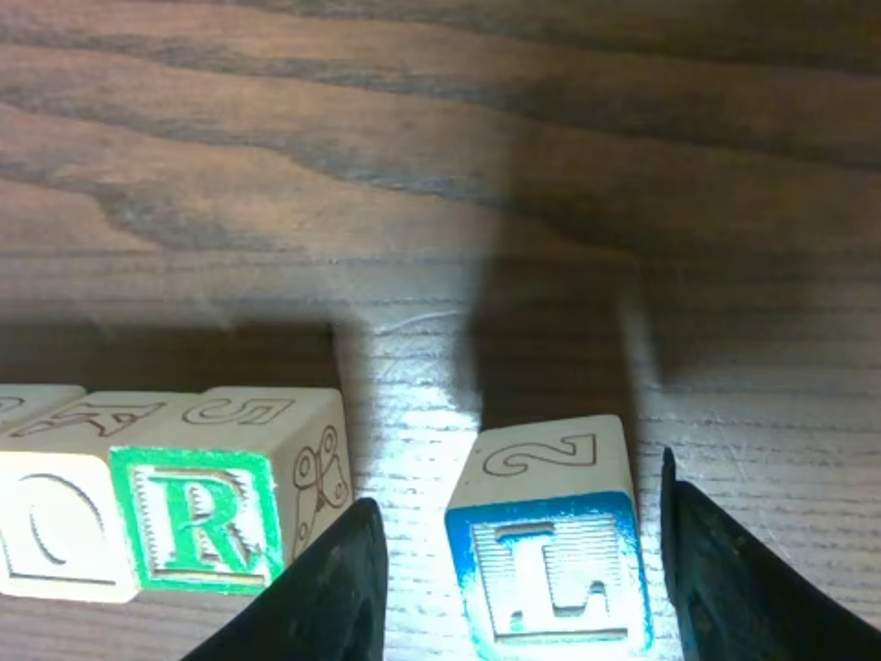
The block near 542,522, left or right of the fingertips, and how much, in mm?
right by 5 mm
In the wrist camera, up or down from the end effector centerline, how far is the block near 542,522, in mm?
up by 6 mm
